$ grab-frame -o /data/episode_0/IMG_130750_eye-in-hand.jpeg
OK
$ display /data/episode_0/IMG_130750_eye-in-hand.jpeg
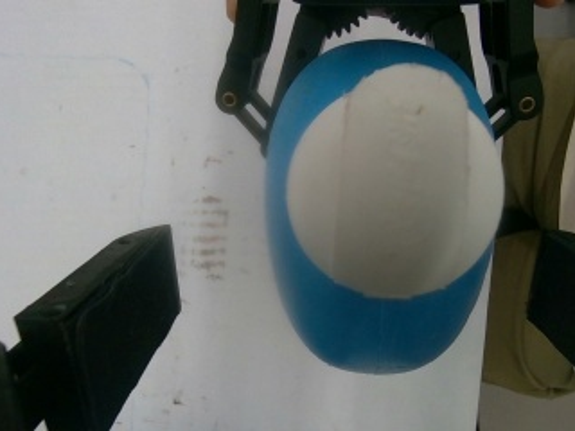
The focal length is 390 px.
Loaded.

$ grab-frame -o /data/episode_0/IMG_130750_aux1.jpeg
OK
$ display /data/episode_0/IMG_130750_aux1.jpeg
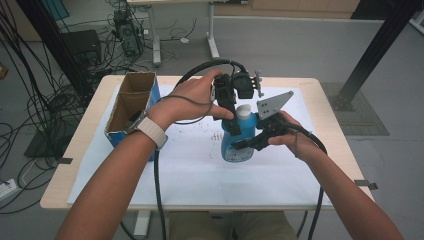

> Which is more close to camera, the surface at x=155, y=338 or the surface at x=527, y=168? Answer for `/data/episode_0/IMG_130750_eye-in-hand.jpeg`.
The surface at x=155, y=338
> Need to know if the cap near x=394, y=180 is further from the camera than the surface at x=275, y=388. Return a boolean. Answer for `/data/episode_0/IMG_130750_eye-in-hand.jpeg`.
False
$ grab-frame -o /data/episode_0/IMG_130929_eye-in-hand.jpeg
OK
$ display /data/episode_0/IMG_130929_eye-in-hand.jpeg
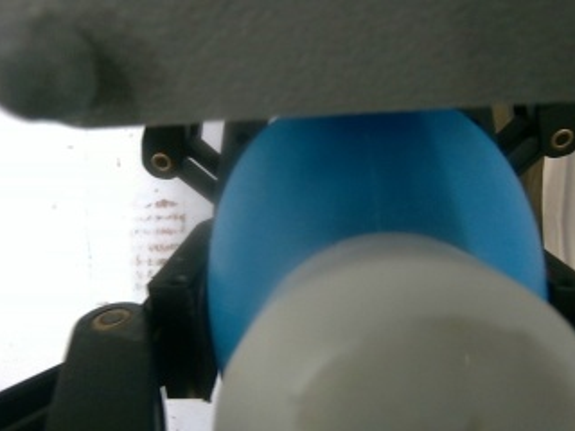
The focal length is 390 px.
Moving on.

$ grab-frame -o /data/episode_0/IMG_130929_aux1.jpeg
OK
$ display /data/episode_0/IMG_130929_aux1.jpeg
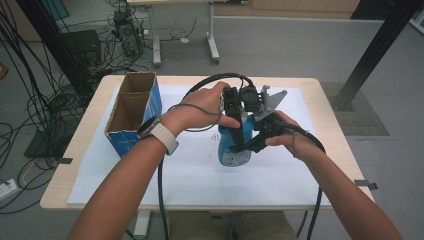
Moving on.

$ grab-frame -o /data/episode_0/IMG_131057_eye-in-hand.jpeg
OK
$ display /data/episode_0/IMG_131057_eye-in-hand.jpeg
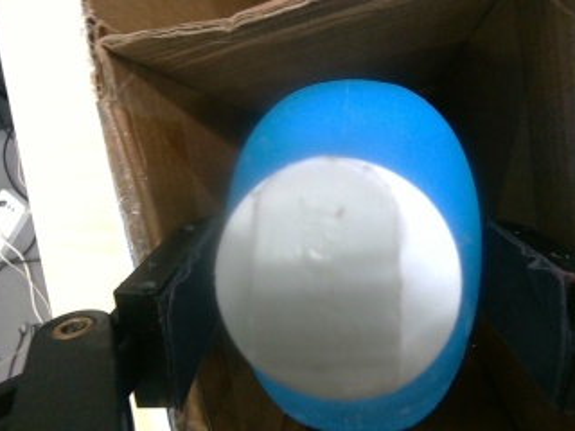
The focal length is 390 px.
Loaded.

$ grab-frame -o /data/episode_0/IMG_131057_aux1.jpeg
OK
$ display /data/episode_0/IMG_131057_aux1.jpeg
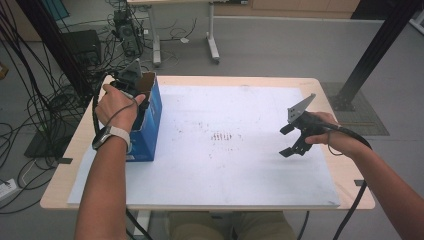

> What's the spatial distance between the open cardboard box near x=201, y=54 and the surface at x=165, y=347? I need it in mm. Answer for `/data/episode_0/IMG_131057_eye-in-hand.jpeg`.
65 mm
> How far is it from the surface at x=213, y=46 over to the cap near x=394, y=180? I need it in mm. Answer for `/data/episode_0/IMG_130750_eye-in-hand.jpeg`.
313 mm
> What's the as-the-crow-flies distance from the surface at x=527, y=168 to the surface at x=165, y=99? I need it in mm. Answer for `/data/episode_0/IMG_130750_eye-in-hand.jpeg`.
368 mm
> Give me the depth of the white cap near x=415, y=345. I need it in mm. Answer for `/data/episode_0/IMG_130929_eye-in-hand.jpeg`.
44 mm
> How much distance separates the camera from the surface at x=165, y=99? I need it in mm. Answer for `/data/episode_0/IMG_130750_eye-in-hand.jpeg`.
342 mm
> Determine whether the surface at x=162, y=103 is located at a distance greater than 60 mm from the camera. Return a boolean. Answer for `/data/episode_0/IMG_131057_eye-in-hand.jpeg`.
True
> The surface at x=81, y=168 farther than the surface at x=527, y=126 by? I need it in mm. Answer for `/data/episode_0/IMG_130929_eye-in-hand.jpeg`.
215 mm
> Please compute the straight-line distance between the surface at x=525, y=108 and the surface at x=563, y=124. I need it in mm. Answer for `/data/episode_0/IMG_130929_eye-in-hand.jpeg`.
9 mm
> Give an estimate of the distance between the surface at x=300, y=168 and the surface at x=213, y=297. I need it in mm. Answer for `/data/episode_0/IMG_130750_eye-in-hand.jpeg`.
289 mm
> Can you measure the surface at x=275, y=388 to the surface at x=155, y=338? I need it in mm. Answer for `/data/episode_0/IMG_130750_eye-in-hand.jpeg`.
276 mm
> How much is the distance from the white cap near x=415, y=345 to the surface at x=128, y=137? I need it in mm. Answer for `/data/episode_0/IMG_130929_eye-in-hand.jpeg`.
302 mm
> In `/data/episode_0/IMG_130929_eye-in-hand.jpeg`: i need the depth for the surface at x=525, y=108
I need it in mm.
91 mm
